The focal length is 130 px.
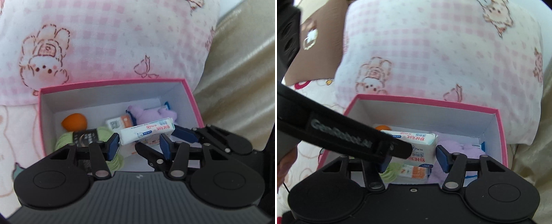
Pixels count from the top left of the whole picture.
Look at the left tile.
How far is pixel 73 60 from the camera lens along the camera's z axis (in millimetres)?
197

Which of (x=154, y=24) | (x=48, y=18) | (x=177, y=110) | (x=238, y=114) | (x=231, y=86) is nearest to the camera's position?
(x=48, y=18)

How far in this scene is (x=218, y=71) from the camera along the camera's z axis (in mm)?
486

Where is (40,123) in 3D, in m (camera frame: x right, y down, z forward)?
(-0.124, 0.022, 0.127)

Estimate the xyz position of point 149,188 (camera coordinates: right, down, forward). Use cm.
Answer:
(0.5, 3.7, 5.0)

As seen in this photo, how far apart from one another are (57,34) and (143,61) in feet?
0.596

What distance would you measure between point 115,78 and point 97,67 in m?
0.046

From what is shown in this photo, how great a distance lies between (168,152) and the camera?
0.349ft

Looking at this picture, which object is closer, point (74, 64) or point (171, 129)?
point (171, 129)

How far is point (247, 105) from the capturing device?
384 millimetres

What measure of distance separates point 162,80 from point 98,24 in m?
0.160

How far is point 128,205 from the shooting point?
40 millimetres

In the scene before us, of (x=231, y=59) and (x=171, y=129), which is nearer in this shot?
(x=171, y=129)

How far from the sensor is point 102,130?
20.3cm

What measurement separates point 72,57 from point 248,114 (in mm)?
598

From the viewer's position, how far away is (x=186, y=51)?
0.297 meters

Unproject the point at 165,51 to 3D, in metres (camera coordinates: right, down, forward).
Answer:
(0.062, -0.126, 0.274)

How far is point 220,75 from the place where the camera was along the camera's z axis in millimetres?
485

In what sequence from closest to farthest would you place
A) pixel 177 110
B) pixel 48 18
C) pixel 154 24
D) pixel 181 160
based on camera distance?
1. pixel 181 160
2. pixel 48 18
3. pixel 154 24
4. pixel 177 110

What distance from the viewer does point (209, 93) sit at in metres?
0.570

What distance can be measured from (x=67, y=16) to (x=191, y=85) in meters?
0.390

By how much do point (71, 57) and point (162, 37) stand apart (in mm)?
190

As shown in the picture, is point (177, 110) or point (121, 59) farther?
point (177, 110)
